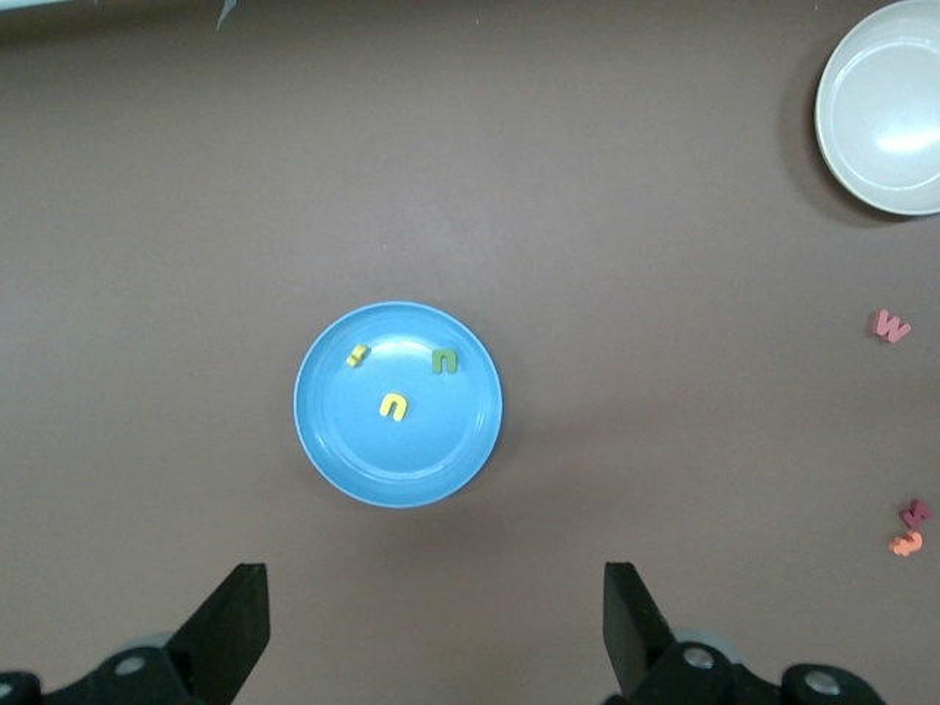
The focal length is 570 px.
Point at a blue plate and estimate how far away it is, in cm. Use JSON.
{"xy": [413, 461], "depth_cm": 56.1}
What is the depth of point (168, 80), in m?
0.54
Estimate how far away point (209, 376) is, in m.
0.56
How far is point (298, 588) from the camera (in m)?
0.57
